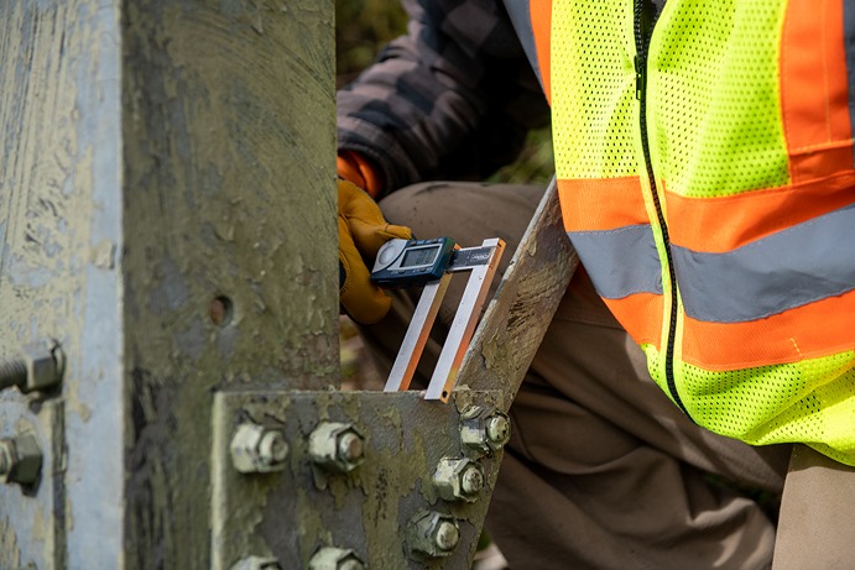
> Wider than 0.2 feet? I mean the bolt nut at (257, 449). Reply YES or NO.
NO
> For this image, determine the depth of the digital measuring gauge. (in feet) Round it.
4
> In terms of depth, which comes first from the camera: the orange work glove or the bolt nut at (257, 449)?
bolt nut
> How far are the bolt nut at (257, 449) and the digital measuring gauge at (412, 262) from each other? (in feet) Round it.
1
